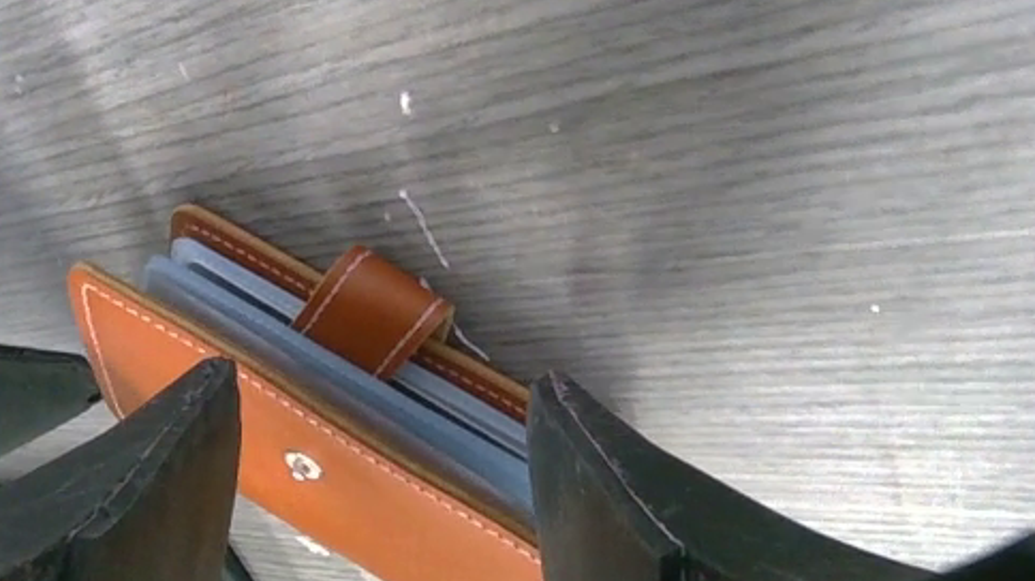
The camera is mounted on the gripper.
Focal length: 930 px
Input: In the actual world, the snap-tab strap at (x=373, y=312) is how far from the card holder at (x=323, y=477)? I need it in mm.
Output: 32 mm
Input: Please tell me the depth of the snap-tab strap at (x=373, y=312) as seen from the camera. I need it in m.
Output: 0.174 m
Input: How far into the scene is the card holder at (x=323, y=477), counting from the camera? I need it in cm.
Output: 17.4 cm
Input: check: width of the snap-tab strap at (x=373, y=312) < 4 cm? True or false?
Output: true
